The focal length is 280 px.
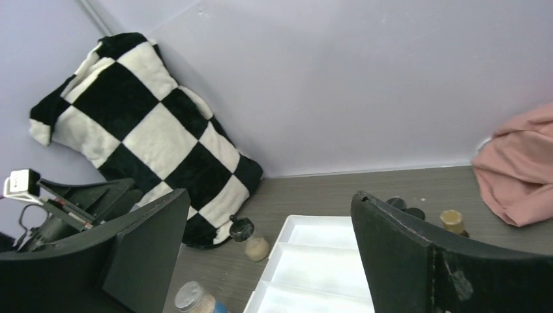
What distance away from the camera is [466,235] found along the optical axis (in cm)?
41.8

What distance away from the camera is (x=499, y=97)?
1.837ft

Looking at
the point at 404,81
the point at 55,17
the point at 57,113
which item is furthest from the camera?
the point at 55,17

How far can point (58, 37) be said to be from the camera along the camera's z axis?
0.772m

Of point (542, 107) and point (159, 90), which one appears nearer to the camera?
point (542, 107)

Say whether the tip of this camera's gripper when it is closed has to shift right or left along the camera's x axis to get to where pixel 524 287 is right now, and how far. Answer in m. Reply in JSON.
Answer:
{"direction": "right", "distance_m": 0.047}

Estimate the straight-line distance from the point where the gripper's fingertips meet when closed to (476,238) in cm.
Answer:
54.6

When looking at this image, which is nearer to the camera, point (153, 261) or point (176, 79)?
point (153, 261)

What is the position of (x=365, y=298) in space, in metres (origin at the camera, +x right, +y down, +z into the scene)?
(0.175, 0.264, 0.531)

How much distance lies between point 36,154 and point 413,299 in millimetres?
915

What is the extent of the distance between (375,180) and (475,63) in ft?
1.135

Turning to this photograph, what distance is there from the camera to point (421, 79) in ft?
1.963

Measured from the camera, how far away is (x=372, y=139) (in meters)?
0.754

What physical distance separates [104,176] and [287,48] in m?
0.619

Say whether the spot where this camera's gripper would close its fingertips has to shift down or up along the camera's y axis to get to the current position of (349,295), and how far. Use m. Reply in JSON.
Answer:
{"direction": "down", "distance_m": 0.248}

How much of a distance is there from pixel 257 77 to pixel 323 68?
191 millimetres

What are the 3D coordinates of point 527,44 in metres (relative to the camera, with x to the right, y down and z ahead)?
(0.443, -0.201, 0.486)

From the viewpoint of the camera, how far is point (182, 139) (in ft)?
2.630

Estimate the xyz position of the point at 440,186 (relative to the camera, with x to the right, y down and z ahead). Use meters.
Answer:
(0.384, 0.061, 0.642)

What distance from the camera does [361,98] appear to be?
2.260 feet

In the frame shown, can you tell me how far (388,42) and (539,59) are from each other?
0.841 ft

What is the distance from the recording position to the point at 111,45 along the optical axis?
71.8 cm

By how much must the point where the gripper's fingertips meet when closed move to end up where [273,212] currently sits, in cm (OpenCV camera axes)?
(0.4, 14.1, 71.2)

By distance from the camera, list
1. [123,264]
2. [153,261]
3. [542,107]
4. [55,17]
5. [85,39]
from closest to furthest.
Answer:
[123,264] → [153,261] → [542,107] → [55,17] → [85,39]

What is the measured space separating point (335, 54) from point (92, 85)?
59.1 centimetres

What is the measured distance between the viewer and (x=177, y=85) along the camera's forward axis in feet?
2.756

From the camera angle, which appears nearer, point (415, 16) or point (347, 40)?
point (415, 16)
